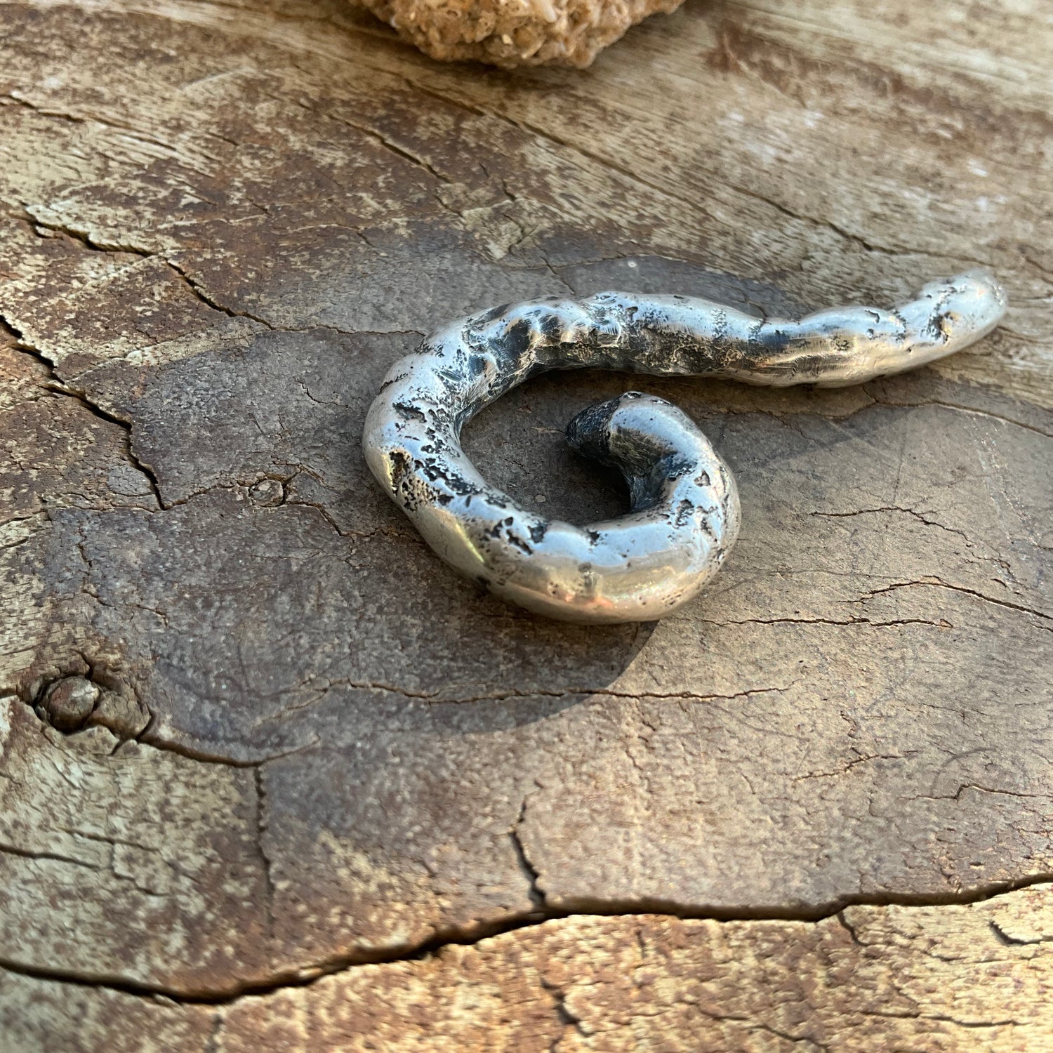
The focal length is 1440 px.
the silver snake pendant distance from viewpoint	10.2 cm.
point-to-point distance the spot at (792, 204)–the spot at (526, 886)	6.9 cm.
the silver snake pendant seen at (625, 434)–the spot at (595, 870) distance	3.1 cm.
range to the spot at (595, 870)	8.9 cm.
deeper of the spot at (526, 886) and the spot at (792, 204)	The spot at (792, 204).
estimated depth of the spot at (822, 207)	12.9 cm.
